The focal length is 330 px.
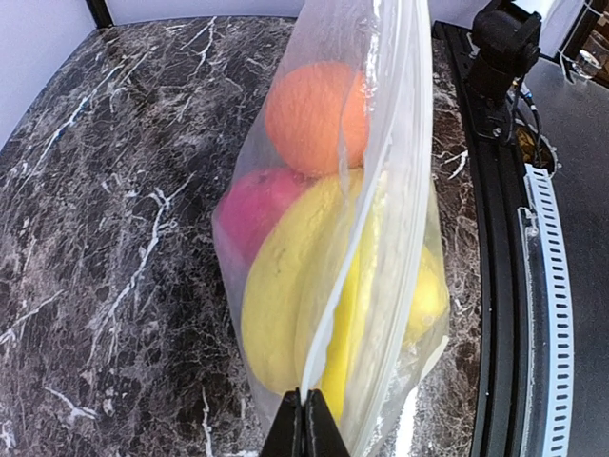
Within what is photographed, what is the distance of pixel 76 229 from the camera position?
313 mm

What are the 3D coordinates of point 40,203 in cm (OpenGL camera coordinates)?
(-32.9, 3.4, -33.0)

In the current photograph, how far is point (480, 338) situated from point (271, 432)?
0.266 meters

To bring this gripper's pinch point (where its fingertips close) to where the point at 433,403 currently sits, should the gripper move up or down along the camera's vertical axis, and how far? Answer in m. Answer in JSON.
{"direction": "down", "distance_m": 0.095}

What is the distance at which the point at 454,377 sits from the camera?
0.808 ft

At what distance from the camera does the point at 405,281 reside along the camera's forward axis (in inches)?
3.22

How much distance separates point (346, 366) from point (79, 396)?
0.957ft

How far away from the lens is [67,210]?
1.063ft

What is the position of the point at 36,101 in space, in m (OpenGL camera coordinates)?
(-0.467, 0.231, -0.425)

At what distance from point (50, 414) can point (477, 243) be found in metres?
0.471

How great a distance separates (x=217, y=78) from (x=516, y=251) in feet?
1.419

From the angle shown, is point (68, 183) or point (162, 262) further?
point (68, 183)

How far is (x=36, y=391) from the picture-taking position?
0.233m

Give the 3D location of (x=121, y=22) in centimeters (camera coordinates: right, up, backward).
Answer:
(-40.9, 48.4, -57.9)

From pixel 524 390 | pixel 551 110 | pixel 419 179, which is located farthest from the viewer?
pixel 551 110

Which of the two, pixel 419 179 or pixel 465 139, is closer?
pixel 419 179

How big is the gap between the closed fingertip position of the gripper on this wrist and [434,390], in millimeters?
208

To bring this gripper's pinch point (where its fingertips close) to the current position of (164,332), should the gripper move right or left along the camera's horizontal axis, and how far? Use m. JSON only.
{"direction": "left", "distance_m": 0.121}

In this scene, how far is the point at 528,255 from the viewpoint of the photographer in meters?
0.289

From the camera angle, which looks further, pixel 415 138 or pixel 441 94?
pixel 441 94

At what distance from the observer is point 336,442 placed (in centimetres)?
6.3

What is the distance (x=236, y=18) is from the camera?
0.490 metres

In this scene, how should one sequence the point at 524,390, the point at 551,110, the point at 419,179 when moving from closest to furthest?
the point at 419,179
the point at 524,390
the point at 551,110

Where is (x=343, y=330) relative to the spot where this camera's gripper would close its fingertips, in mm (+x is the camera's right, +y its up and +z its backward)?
(11, 24, 0)

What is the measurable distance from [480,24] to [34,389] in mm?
644

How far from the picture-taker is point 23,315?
0.268 metres

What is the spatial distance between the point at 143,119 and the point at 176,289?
0.790 feet
